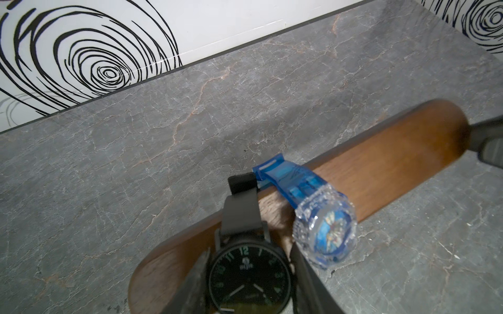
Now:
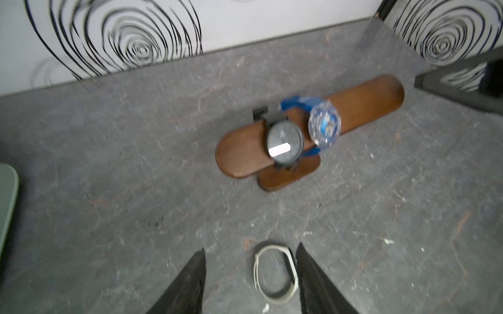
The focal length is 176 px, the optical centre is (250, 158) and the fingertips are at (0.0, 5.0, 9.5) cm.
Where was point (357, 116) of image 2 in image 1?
[383, 188]
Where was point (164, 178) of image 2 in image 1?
[130, 241]
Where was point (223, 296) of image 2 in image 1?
out of view
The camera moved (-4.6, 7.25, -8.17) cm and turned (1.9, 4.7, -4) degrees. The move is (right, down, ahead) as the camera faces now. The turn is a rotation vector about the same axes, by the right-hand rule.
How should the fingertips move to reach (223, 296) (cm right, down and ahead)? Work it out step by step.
In image 1: out of view, so can't triangulate
Depth by eye ≈ 24.8 cm
Right of the camera ≈ -3.8 cm
Down from the camera ≈ 18.2 cm
From the fingertips = (right, down, depth) - fingertips = (-3.8, 18.2, 24.8) - (0.0, 5.0, 9.5) = (-3.8, 13.2, 15.3) cm
Between the fingers? no
